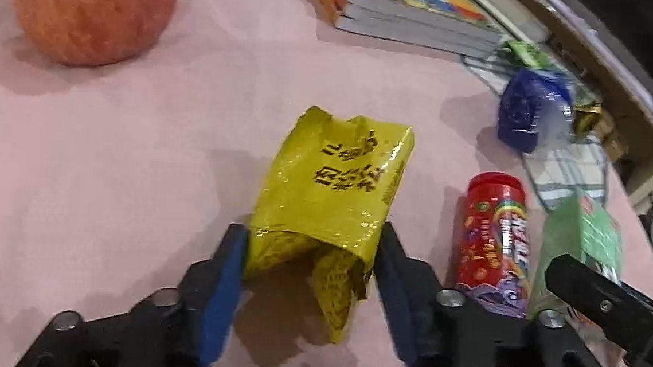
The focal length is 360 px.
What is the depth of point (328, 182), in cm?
10.3
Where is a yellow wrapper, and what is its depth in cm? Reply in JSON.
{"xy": [335, 175], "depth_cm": 10.4}
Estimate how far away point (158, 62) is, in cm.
16.7
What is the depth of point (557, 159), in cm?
22.9
